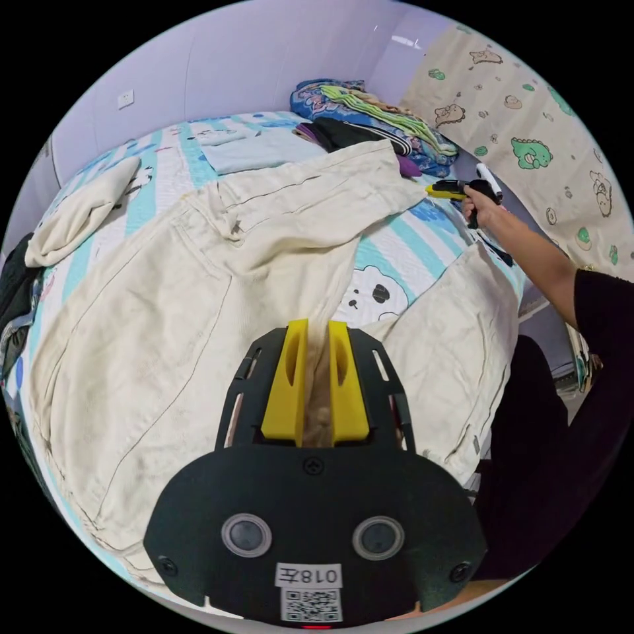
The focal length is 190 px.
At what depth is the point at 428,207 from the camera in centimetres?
54.9

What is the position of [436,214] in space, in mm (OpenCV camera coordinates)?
(445, -406, 545)

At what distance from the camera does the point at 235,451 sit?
5.0 cm

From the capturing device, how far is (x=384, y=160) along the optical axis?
0.444m

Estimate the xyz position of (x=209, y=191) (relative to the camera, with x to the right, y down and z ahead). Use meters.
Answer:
(-0.243, -0.291, 0.309)

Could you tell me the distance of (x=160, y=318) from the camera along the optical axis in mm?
181

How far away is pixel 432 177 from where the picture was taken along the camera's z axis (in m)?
0.800

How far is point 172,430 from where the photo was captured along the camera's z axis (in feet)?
0.440

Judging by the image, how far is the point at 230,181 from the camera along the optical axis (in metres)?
0.330

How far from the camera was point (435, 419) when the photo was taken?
179 millimetres

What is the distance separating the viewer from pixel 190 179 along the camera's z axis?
0.320 metres

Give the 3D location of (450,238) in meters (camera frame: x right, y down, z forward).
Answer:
(0.435, -0.278, 0.487)
